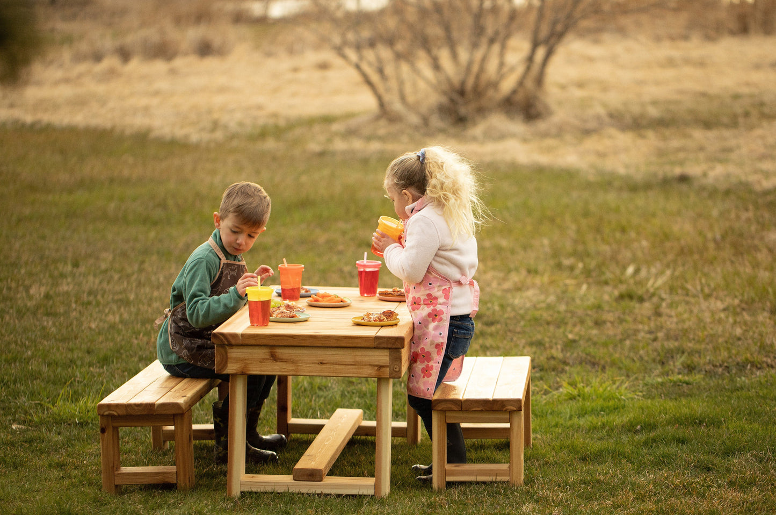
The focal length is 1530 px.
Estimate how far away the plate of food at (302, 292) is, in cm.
866.4
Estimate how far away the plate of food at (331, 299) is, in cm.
812.5
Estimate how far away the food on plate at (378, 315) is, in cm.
730.1
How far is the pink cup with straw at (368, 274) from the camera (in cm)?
868.0
